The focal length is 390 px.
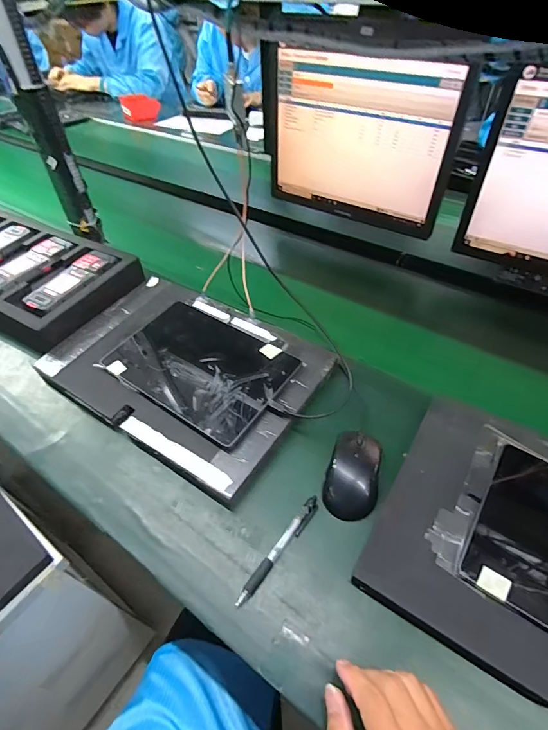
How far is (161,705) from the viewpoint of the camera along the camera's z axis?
48.2 cm

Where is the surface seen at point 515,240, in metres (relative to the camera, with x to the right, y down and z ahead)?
(0.427, -0.221, 0.681)

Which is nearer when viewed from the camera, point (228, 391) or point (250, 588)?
point (250, 588)

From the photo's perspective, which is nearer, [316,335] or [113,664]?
[316,335]

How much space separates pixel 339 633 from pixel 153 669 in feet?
1.031

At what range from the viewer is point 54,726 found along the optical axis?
698 mm

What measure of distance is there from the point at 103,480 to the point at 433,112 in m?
0.727

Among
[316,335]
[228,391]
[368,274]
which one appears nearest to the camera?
[228,391]

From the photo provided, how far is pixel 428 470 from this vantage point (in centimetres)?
45.2

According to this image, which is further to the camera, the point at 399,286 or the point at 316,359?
the point at 399,286

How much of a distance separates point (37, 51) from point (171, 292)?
2276 mm

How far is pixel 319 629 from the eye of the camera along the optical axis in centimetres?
37.4

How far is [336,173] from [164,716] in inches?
35.18

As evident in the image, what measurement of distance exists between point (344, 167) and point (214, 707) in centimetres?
87.3

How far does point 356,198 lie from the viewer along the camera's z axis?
2.509ft

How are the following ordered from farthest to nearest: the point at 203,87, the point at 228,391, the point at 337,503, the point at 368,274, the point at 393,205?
the point at 203,87 > the point at 368,274 > the point at 393,205 > the point at 228,391 > the point at 337,503

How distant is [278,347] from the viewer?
561 mm

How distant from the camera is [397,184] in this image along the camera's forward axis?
2.325 feet

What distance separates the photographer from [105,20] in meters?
1.498

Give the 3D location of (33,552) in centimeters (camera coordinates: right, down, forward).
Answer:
(-32.7, 25.5, 52.5)

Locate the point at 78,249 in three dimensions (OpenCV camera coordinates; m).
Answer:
(-0.366, -0.217, 0.721)

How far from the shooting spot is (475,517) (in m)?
0.404

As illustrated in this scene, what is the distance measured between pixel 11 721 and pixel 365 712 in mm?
641
